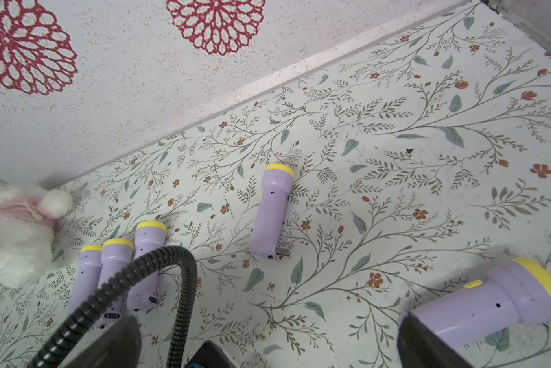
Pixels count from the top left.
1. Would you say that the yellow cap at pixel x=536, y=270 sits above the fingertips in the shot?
yes
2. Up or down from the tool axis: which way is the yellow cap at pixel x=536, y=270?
down
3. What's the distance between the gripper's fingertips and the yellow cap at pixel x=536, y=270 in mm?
247
